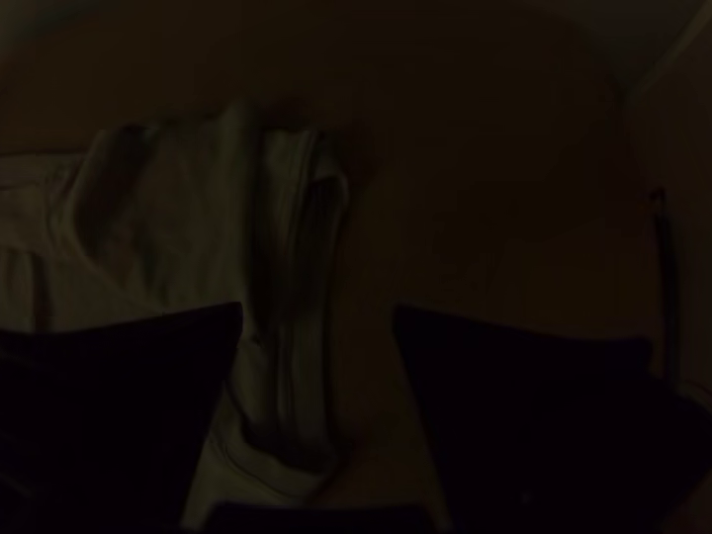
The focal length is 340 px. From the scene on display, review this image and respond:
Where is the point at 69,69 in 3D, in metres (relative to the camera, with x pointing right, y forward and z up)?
(-0.310, 0.222, 0.208)

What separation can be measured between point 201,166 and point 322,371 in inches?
6.04

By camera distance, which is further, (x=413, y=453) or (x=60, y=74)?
(x=60, y=74)

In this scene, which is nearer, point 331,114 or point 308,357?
point 308,357

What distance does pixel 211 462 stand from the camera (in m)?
0.17

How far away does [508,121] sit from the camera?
0.23 m

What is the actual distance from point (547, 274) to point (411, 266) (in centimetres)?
10.1

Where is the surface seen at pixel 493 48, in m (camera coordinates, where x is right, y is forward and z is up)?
(0.134, 0.247, 0.194)

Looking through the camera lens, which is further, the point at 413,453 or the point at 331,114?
the point at 331,114

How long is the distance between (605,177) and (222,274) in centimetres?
31.2

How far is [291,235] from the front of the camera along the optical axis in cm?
19.7

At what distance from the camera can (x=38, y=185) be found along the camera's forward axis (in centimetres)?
19.1

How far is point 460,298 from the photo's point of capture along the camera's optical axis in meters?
0.20

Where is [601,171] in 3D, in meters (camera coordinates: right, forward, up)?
(0.218, 0.232, 0.074)

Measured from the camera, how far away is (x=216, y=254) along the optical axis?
194 millimetres

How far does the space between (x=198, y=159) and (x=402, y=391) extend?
0.654 feet

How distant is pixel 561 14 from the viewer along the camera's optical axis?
29.1 cm

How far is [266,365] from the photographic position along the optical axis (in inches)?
7.42

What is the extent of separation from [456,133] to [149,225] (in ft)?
0.74

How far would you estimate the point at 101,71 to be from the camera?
8.76 inches
